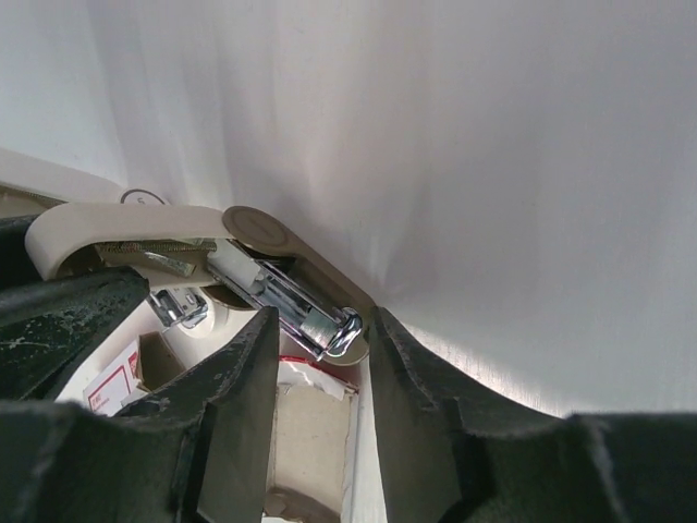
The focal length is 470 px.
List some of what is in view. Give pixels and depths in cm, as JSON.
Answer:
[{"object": "stapler", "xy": [136, 227], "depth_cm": 11.9}]

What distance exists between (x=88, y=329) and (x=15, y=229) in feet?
0.10

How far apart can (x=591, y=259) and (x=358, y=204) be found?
6.9 cm

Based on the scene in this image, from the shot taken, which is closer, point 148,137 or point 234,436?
point 234,436

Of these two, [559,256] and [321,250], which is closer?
[559,256]

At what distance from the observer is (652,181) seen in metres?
0.11

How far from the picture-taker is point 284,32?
151 mm

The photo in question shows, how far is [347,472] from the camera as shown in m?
0.18

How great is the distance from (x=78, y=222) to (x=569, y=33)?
0.419ft

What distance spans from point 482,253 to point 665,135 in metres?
0.05

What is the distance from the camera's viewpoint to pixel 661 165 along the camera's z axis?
0.11 metres

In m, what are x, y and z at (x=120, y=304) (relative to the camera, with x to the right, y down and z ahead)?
(-0.060, 0.011, 0.119)

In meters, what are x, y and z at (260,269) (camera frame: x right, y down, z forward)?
(-0.027, 0.002, 0.142)

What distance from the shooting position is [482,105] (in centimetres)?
12.8

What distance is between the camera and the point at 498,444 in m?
0.04

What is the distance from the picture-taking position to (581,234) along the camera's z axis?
123 mm

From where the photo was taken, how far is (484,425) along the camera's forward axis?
64 millimetres

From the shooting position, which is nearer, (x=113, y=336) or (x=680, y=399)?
(x=680, y=399)
